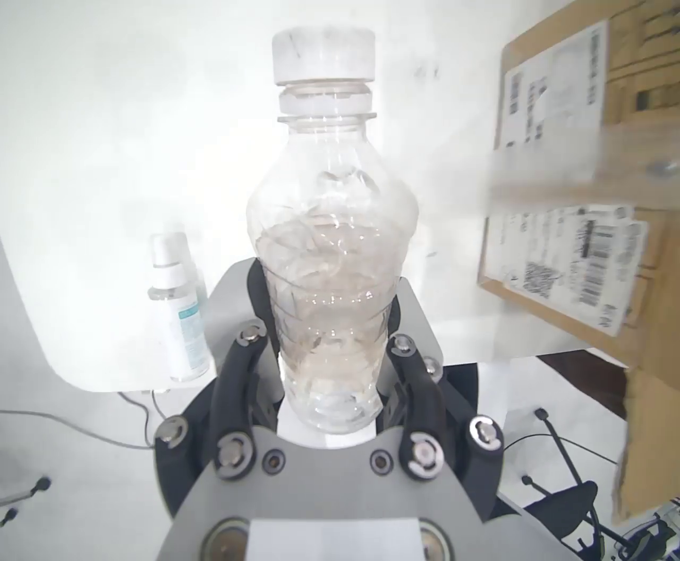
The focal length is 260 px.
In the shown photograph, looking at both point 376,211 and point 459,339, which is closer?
point 376,211

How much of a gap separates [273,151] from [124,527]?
2.02 meters

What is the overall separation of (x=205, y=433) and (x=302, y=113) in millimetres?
100

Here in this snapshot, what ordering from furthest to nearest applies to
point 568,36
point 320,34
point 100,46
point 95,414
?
point 95,414
point 100,46
point 568,36
point 320,34

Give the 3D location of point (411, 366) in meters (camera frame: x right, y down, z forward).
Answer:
(0.026, 0.027, 0.082)

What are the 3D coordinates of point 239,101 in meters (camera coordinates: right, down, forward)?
(-0.077, -0.153, 0.207)

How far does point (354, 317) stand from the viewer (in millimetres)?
101

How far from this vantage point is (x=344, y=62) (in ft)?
0.23

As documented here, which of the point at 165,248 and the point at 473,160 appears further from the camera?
the point at 473,160

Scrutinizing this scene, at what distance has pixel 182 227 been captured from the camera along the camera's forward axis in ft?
0.77

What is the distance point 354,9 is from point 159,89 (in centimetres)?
17.4

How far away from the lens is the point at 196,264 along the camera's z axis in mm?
247

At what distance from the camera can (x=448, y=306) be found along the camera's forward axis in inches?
11.74

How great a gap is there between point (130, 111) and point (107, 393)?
1180mm

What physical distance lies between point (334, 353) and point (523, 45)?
0.29 meters

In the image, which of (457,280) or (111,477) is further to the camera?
(111,477)

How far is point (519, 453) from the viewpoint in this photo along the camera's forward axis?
1397mm

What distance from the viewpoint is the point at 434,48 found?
0.21 meters

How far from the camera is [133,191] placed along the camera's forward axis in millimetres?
219

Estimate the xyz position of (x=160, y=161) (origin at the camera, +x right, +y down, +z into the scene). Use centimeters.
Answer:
(-14.9, -10.6, 21.4)

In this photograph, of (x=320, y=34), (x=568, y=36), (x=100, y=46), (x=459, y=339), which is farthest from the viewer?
(x=459, y=339)

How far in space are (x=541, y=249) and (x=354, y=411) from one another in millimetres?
199

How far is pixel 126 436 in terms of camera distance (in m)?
1.02
